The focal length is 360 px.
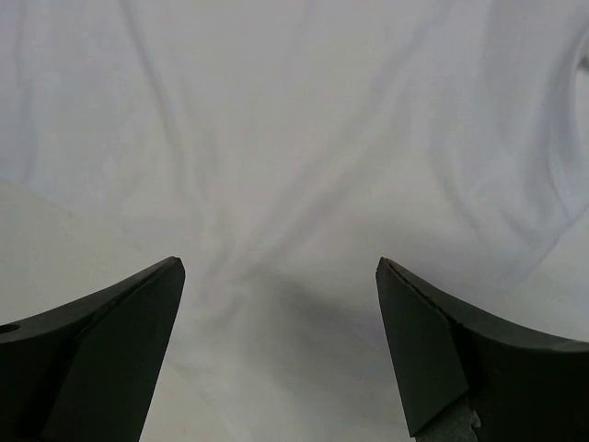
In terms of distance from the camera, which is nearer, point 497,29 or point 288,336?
point 497,29

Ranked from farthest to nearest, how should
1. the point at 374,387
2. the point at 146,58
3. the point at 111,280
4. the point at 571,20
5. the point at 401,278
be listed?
the point at 111,280, the point at 146,58, the point at 374,387, the point at 571,20, the point at 401,278

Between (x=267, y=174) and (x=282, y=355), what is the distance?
0.421 feet

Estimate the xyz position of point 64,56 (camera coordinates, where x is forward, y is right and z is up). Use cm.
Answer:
(28.5, -18.4, 13.6)

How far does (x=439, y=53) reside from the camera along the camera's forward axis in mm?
204

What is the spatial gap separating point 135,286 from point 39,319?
0.095 ft

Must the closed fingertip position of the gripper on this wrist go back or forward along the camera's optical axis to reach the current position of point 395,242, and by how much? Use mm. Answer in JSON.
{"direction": "forward", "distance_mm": 74}

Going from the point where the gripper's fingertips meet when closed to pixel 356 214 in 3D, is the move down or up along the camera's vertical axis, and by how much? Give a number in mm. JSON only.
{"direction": "up", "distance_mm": 24}

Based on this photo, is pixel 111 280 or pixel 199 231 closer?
pixel 199 231

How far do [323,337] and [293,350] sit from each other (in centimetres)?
2.5

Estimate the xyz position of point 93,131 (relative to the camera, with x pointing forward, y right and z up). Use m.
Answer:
(0.285, -0.161, 0.076)

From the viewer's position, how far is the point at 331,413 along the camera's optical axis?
0.821 feet

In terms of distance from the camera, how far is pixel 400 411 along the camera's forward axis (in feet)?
0.77

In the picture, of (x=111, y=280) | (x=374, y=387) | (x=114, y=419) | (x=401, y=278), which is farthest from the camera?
(x=111, y=280)

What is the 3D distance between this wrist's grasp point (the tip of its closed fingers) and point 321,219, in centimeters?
9.2

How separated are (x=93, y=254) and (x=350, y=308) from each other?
0.710 ft

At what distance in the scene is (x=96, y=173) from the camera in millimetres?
289

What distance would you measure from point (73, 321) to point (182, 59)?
225 millimetres

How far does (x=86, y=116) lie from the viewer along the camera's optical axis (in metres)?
0.28

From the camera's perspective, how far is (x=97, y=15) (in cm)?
27.1

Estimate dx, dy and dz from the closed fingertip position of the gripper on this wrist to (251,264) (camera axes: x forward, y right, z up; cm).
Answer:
(10.6, -2.4, -1.0)

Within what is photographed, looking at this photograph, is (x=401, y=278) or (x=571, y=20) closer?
(x=401, y=278)

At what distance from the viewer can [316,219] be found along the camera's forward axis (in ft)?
0.78

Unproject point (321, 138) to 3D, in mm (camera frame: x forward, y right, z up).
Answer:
(230, 17, 56)

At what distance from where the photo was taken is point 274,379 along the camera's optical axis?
0.26 m

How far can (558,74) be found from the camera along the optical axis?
0.19 metres

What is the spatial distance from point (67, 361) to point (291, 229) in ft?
0.58
